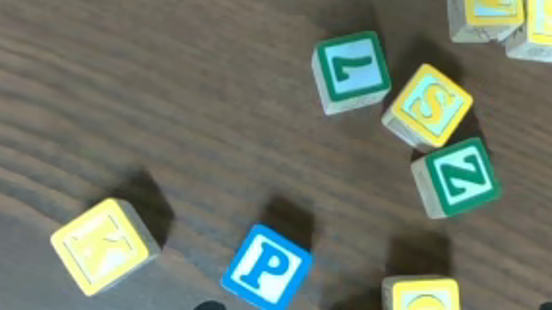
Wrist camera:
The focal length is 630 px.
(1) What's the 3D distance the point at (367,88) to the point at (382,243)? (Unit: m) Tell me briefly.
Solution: roughly 0.078 m
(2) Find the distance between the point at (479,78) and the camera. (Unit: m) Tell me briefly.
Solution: 0.320 m from the camera.
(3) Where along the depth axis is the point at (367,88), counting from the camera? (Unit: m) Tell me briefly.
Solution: Roughly 0.288 m from the viewpoint.
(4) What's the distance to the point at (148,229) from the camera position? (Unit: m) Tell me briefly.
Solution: 0.306 m, roughly.
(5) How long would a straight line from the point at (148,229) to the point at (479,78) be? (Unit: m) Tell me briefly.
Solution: About 0.181 m apart.
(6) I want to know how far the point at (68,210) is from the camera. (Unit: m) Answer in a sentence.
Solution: I'd say 0.311 m.
